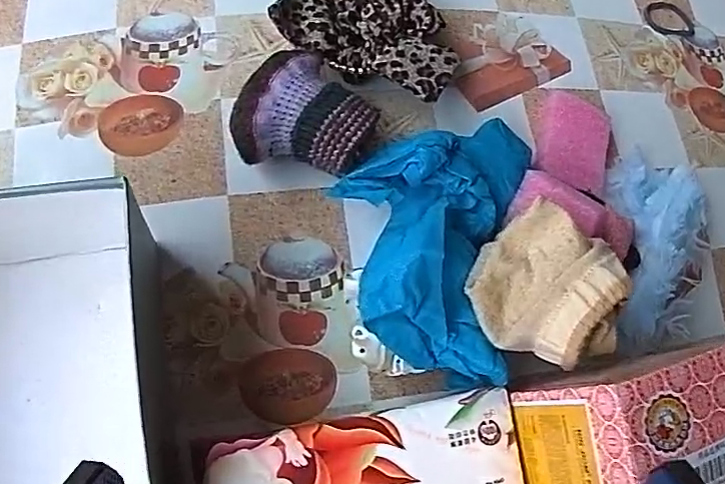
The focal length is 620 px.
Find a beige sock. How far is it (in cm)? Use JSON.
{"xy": [545, 284], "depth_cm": 26.8}
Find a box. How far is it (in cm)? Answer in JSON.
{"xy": [595, 433], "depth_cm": 22.0}
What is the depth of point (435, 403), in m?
0.283
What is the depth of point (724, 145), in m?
0.425
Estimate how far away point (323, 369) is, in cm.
33.2
